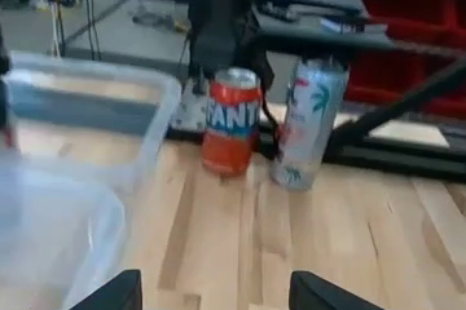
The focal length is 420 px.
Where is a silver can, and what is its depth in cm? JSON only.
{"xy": [319, 83], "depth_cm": 45.8}
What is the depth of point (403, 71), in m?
2.11
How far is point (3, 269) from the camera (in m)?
0.40
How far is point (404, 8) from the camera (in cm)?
214.2
